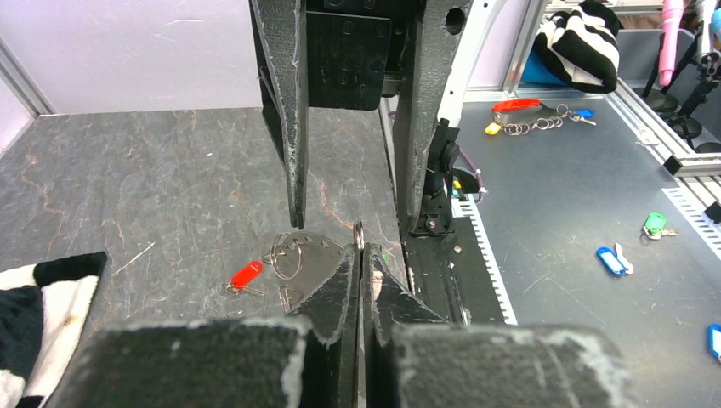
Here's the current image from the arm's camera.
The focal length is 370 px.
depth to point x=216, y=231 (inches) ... 22.1
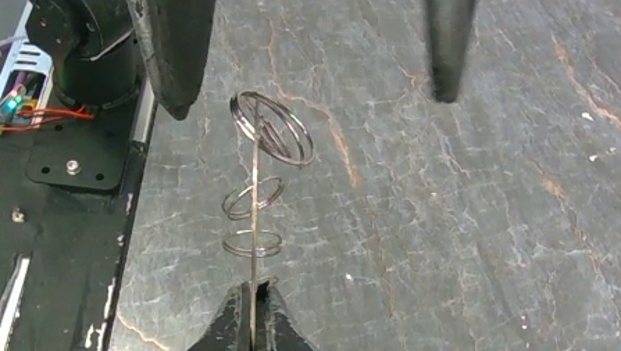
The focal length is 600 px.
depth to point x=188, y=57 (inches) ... 5.4
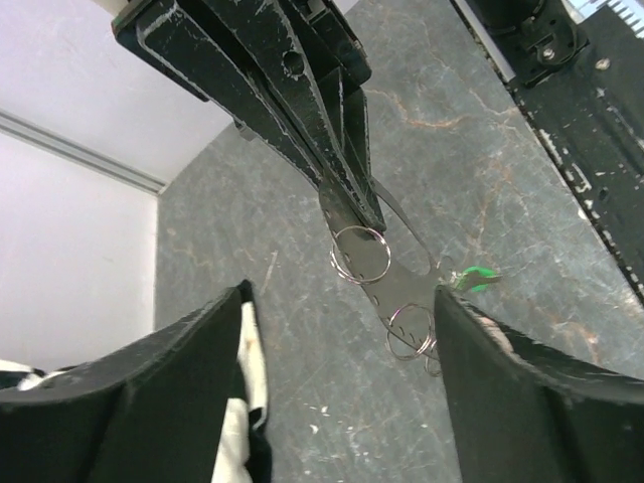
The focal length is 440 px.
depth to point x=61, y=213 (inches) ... 32.7
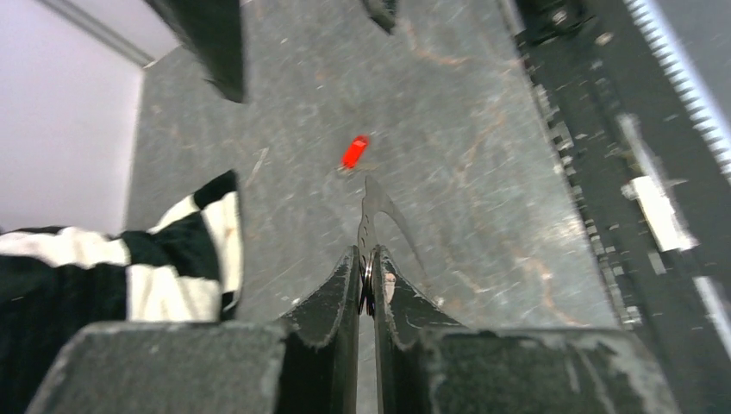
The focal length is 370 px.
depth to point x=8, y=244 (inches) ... 14.1
